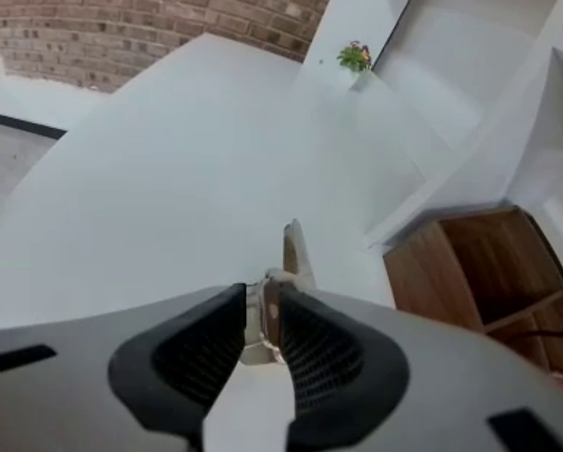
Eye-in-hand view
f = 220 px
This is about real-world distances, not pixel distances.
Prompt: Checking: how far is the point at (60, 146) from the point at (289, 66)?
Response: 63.9 cm

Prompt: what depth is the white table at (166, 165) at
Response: 19.9 cm

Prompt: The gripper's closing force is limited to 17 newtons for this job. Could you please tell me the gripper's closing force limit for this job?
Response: The closing force is limited to 17 newtons.

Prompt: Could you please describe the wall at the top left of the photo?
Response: It is a brick wall in brownish tones.

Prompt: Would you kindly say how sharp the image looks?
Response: Somewhat soft and blurry.

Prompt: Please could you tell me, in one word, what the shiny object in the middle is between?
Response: Fingers.

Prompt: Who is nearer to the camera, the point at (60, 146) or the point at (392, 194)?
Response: the point at (60, 146)

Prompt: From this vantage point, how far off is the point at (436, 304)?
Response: 15.3 cm

